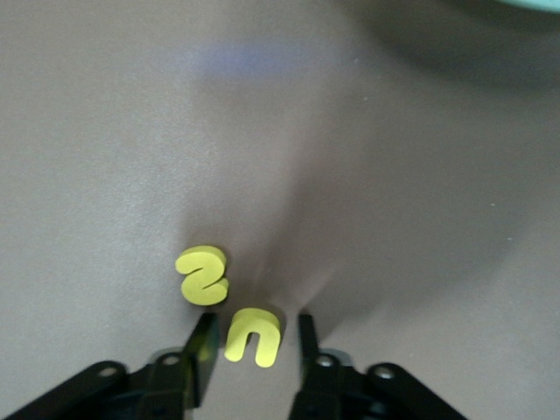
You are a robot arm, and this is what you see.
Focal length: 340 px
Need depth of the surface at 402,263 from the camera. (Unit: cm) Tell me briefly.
Close to 15.0cm.
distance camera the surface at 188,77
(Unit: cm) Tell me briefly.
Somewhere near 13.1cm.
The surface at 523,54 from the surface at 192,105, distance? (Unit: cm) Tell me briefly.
About 12.7cm apart.
